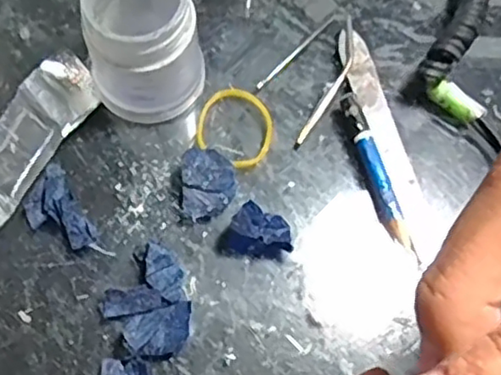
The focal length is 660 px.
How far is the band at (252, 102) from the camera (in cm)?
26.1
